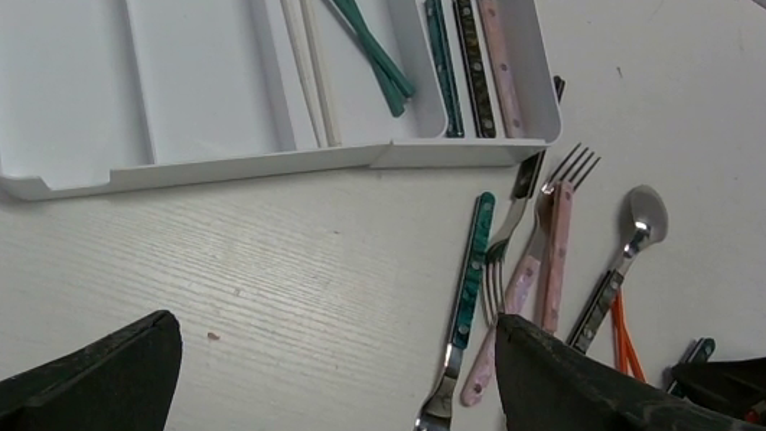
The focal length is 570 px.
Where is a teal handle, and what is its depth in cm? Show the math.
Location: (473, 264)
Edges: (457, 348), (488, 194)
Apparent span = √((488 − 457)² + (348 − 194)²) = 157 px
Real span ≈ 11.3 cm
Depth = focal length × real span / apparent span = 570 × 11.3 / 157 = 41.0 cm
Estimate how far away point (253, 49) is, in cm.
36.8
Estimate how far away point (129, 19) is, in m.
0.340
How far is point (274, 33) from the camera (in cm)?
36.8
